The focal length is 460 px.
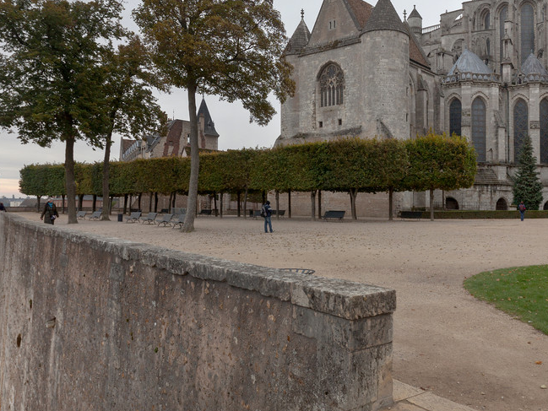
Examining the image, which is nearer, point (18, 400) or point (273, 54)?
point (18, 400)

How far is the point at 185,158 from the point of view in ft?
107

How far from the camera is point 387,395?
2.99 m

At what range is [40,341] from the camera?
31.9 feet

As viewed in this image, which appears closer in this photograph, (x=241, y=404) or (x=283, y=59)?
(x=241, y=404)

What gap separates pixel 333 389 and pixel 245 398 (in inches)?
49.0

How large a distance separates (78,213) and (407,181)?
24.6 m

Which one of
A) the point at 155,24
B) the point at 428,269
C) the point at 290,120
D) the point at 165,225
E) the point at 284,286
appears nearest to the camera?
the point at 284,286

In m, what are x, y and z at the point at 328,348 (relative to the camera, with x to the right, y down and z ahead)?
(0.36, 0.92, 2.99)

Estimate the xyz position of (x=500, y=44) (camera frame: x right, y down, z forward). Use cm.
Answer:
(2397, -1710, 4562)

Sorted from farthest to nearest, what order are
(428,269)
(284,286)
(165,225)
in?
(165,225)
(428,269)
(284,286)

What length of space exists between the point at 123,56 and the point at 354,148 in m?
12.3

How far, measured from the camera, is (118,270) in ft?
21.0

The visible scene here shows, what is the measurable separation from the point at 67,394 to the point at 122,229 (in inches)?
523

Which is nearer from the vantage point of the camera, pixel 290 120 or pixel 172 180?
pixel 172 180

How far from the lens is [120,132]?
86.7 ft

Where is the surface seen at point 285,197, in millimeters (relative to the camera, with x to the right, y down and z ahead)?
(1171, -740, 39078)

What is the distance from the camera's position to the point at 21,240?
12.1 metres

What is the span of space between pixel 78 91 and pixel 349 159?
46.1 ft

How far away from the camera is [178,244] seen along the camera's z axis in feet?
47.9

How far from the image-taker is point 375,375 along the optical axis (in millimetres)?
2935

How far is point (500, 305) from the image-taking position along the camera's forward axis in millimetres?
6662

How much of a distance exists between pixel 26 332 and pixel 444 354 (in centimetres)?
935
